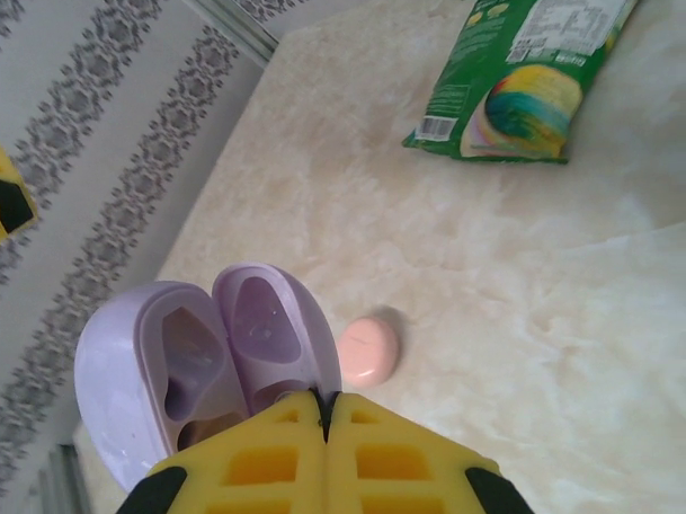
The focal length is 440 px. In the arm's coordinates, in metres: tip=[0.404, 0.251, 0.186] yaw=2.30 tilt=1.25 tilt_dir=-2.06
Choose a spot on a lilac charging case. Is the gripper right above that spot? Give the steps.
Lilac charging case: pixel (176, 362)
Where the gripper would land: (614, 500)
Error right in the image ≈ -0.010 m
Error up in the image ≈ 0.007 m
Image right, in the arm's axes = (cos(yaw), sin(yaw)) = (cos(2.30), sin(2.30)) = (-0.666, 0.746)
Image up, in the arm's axes = (-sin(yaw), cos(yaw)) = (-0.746, -0.666)
Move = error right × image right + error up × image up = -0.010 × (-0.666, 0.746) + 0.007 × (-0.746, -0.666) = (0.001, -0.012) m
Goal = tip + move = (0.404, 0.251) + (0.001, -0.012) = (0.405, 0.239) m
Distance to move = √(0.001² + (-0.012)²) = 0.012 m
Lined up (within 0.02 m)? 0.012 < 0.02, so yes
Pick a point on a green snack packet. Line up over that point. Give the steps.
Green snack packet: pixel (536, 38)
Where the gripper would land: (614, 500)
Error right in the image ≈ 0.061 m, ignoring height (the point only appears left of the landing spot because of the viewpoint)
Error up in the image ≈ 0.261 m
Image right, in the arm's axes = (cos(yaw), sin(yaw)) = (cos(2.30), sin(2.30)) = (-0.666, 0.746)
Image up, in the arm's axes = (-sin(yaw), cos(yaw)) = (-0.746, -0.666)
Move = error right × image right + error up × image up = 0.061 × (-0.666, 0.746) + 0.261 × (-0.746, -0.666) = (-0.235, -0.128) m
Goal = tip + move = (0.404, 0.251) + (-0.235, -0.128) = (0.169, 0.123) m
Distance to move = √((-0.235)² + (-0.128)²) = 0.268 m
Already lined up (within 0.02 m)? 0.268 ≥ 0.02, so no
